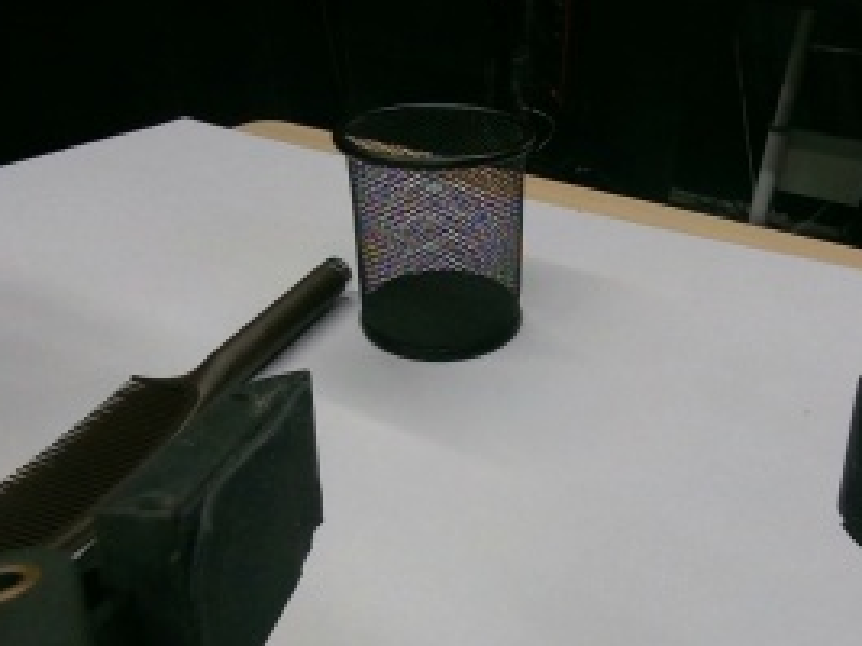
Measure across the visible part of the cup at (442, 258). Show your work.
Real size: about 12.3 cm
Edges: (442, 104), (442, 360)
Size in pixels = 360 - 104 = 256 px
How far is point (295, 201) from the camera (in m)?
0.485
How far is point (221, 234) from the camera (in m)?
0.438
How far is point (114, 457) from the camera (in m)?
0.262
